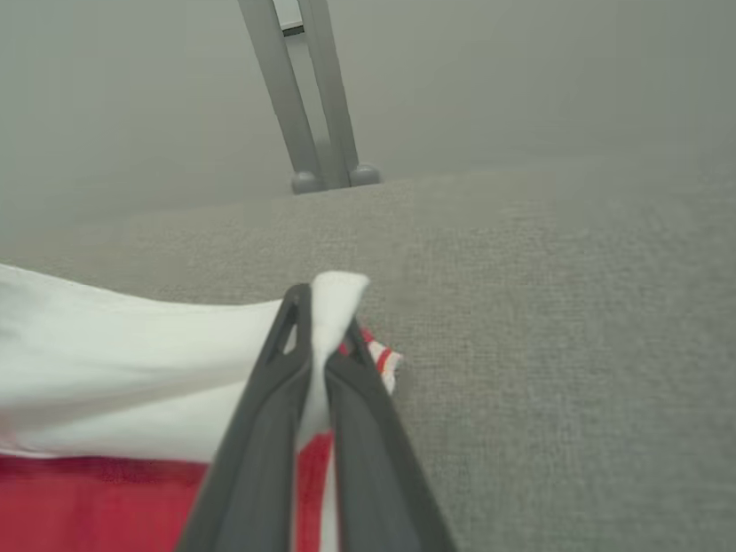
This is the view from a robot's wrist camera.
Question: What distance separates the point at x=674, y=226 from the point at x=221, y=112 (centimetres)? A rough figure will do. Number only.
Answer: 50

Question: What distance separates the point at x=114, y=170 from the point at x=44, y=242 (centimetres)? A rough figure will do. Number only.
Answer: 30

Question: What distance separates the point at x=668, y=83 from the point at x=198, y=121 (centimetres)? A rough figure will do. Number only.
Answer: 55

